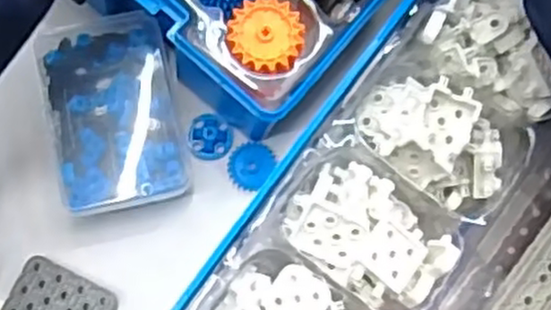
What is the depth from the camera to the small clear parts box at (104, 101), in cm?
37.3
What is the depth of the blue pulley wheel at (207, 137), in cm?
38.5
